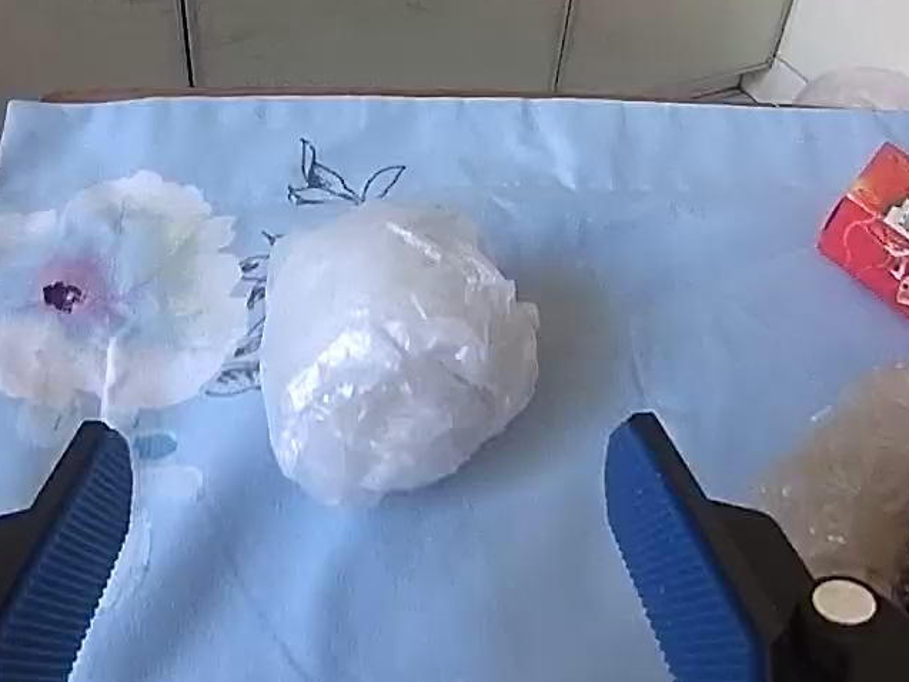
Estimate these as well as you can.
- Grasp planning: width of the plastic bag seen at (400, 351)? No need to be exact. Tell me briefly.
- 6 cm wide.
- Camera-to-plastic bag seen at (400, 351) range? No need to be exact. Answer in a sentence.
- The plastic bag seen at (400, 351) sits about 17 cm away.
